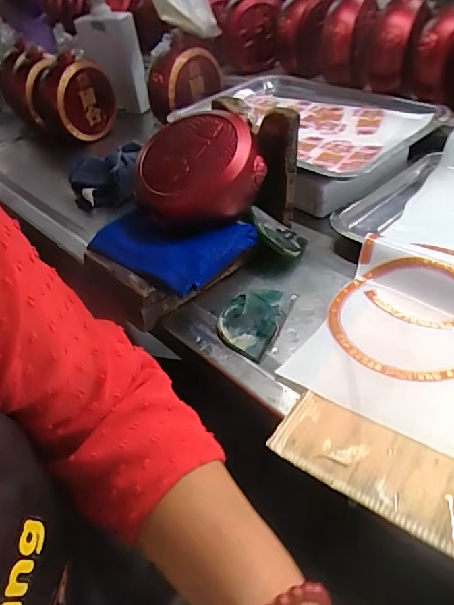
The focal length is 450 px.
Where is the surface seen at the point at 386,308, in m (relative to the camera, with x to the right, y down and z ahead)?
(0.154, 0.006, 0.436)

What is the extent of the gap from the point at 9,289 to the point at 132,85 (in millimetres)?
796

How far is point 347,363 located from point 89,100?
0.68 metres

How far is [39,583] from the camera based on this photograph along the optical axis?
254 mm

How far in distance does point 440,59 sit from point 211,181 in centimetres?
43.1

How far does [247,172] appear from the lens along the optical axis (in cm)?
45.1

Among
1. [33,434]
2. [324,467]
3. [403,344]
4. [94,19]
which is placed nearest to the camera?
[33,434]

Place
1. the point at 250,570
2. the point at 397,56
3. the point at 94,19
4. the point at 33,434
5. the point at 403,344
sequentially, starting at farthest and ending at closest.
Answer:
the point at 94,19 > the point at 397,56 > the point at 403,344 > the point at 33,434 > the point at 250,570

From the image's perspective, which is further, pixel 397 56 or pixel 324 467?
pixel 397 56

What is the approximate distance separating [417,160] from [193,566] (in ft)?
1.85

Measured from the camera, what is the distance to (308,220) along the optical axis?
56.2 cm

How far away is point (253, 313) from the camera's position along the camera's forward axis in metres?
0.44

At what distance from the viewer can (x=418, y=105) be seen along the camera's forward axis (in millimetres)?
638

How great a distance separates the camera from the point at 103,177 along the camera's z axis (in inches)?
26.26

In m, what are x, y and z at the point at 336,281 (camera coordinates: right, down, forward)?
(0.115, -0.022, 0.473)

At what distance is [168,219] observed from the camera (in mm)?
490

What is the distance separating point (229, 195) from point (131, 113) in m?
0.60

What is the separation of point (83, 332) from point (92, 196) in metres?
0.40

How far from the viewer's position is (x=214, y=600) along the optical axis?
0.23 metres

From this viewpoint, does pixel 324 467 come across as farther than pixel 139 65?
No

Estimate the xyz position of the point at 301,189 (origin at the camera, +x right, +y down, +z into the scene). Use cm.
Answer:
(9.0, -13.6, 54.7)

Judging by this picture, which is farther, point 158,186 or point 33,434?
point 158,186

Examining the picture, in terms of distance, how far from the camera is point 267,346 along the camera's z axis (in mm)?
413
